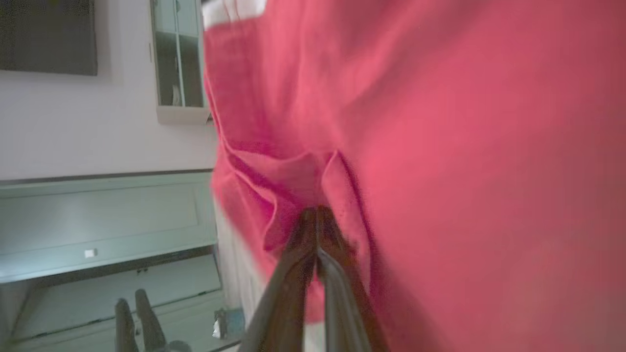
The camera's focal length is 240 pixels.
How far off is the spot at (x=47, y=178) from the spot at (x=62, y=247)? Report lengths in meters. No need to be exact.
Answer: roughly 1.00 meters
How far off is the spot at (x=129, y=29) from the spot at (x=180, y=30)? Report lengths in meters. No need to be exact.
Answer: roughly 0.52 meters
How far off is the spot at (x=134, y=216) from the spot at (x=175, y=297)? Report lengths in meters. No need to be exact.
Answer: roughly 1.10 meters
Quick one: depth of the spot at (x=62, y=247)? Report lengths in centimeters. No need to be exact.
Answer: It's 223 centimeters away.
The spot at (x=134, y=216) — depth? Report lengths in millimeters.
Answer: The spot at (x=134, y=216) sits about 2576 millimeters away.
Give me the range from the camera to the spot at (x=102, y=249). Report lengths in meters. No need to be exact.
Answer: The camera is 2.42 meters from the spot at (x=102, y=249).
